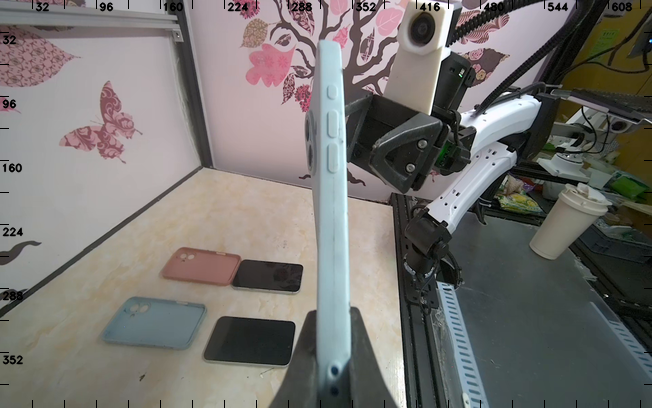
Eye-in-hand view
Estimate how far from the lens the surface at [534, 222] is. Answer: 30.8 inches
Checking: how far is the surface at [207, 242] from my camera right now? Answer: 22.5 inches
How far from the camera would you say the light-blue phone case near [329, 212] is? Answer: 2.9 inches
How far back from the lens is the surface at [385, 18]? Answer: 23.4 inches
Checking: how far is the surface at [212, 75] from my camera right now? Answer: 29.7 inches
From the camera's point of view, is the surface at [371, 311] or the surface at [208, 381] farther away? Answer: the surface at [371, 311]
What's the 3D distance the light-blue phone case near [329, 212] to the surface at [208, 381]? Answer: 17.0 inches
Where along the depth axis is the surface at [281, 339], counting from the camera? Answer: 16.0 inches
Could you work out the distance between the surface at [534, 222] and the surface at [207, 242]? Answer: 40.7 inches
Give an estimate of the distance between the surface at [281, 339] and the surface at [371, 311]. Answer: 7.4 inches
